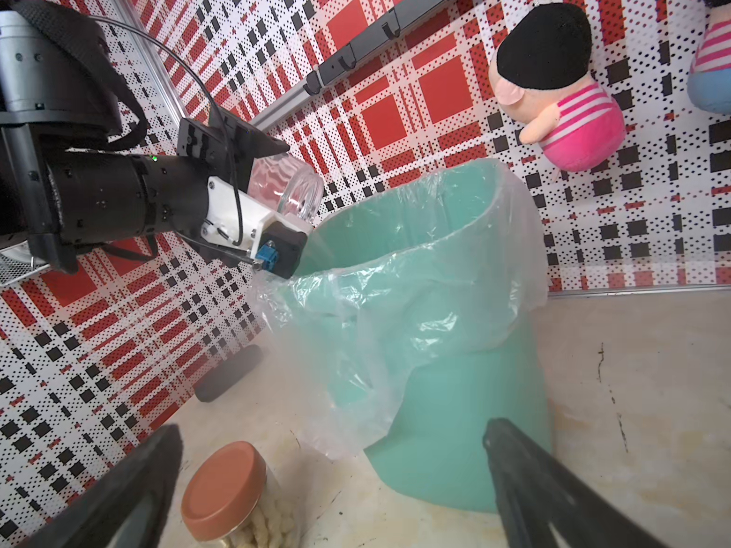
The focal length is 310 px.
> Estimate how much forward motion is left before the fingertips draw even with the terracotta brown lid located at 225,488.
12 cm
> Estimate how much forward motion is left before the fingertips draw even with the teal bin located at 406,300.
11 cm
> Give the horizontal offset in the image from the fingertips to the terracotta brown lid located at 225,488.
left 10 cm
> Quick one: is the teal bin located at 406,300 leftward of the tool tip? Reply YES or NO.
NO
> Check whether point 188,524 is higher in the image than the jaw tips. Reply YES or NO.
NO
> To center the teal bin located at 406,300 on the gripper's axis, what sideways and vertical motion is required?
right 5 cm, then down 2 cm
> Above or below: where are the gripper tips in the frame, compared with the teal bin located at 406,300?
below
